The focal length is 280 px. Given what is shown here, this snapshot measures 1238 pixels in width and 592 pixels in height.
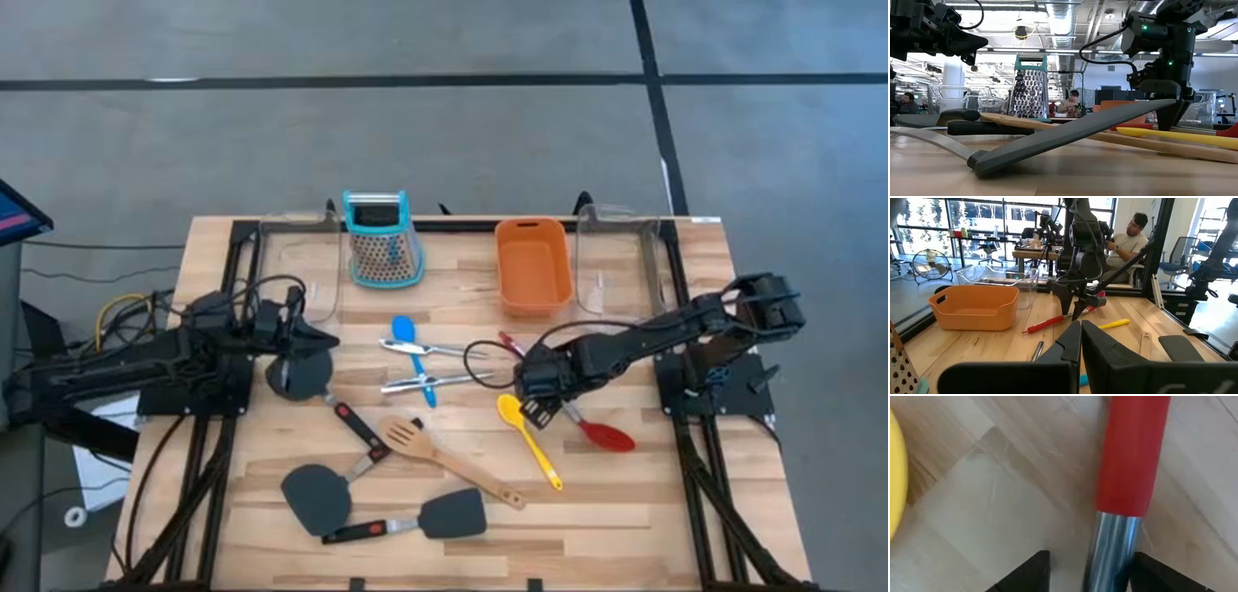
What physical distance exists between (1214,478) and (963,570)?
102 mm

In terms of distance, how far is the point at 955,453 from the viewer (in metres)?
0.104

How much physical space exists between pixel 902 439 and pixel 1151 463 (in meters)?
0.080

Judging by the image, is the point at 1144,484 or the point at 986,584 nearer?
the point at 1144,484

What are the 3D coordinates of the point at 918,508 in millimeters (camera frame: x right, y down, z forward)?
(-55, 6, 106)

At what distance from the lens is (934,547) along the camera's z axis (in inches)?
4.25

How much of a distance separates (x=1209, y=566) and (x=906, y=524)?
11.9 cm

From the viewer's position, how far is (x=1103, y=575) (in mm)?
93

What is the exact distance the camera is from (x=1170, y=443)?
0.106 metres

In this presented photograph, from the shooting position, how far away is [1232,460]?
0.107 meters

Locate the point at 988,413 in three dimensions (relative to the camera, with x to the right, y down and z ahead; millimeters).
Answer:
(-27, -28, 103)

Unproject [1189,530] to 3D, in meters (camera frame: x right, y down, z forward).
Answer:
(0.049, 0.014, 0.109)

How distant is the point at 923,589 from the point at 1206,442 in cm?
12.2

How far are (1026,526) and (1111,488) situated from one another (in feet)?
0.122

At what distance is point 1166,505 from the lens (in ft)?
0.355

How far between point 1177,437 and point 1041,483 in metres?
0.052

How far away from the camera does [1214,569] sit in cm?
11.1

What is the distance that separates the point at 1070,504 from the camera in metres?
0.107

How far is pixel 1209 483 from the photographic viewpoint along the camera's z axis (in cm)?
10.8
